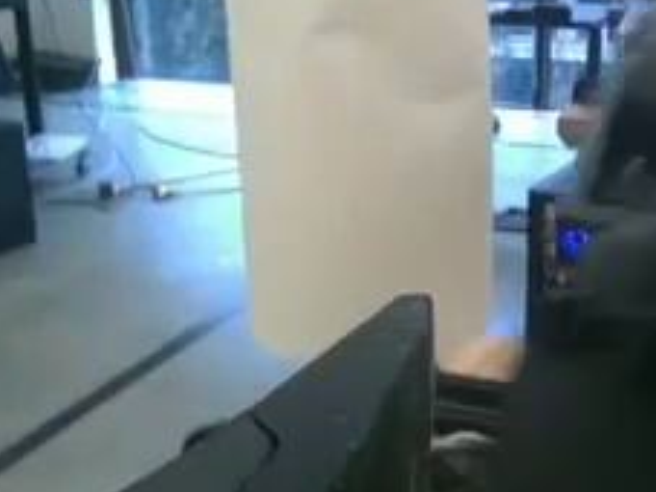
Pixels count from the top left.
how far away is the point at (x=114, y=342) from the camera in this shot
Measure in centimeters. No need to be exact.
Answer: 312 centimeters.
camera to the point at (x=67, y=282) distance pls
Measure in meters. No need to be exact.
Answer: 3.66 meters.
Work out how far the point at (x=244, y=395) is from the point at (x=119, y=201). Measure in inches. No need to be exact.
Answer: 81 inches.
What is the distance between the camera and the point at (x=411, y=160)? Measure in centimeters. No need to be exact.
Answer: 53 centimeters.
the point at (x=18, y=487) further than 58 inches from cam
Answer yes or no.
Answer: Yes.
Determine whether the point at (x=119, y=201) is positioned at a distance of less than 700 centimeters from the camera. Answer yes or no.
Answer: Yes.
